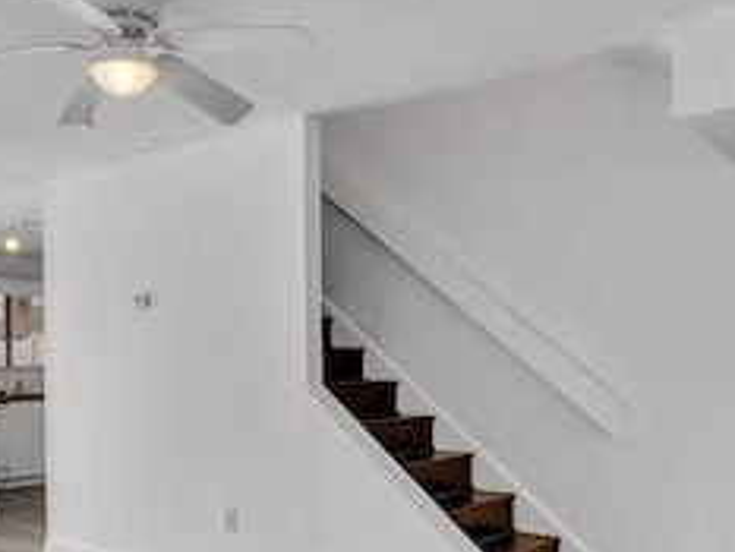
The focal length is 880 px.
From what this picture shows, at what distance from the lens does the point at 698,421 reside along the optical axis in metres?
4.20

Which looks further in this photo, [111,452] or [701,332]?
[111,452]

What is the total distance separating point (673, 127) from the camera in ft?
14.1

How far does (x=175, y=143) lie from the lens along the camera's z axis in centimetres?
476

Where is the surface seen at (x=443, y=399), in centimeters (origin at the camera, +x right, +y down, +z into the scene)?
(39, 70, 499)

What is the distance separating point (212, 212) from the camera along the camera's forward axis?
185 inches

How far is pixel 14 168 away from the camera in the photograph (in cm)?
512

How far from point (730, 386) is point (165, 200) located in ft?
9.78

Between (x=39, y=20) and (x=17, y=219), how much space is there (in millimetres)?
4283

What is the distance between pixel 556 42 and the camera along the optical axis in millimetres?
3493

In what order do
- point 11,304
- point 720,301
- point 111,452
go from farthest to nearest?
point 11,304 > point 111,452 > point 720,301

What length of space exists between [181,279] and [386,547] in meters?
1.86

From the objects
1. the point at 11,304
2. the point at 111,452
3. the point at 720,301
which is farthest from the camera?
the point at 11,304

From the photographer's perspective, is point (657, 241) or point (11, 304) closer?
point (657, 241)

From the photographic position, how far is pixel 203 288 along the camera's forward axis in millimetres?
4690

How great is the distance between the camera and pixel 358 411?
4.83m

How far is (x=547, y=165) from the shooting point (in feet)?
15.4

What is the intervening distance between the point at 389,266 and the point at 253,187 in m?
1.10

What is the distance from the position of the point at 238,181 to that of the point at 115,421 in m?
1.65

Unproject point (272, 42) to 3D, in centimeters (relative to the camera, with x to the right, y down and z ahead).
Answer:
(-30, -69, 267)

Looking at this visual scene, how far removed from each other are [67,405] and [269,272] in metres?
1.87

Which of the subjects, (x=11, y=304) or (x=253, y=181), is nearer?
(x=253, y=181)

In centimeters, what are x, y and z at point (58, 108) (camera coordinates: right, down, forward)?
(-147, -78, 403)
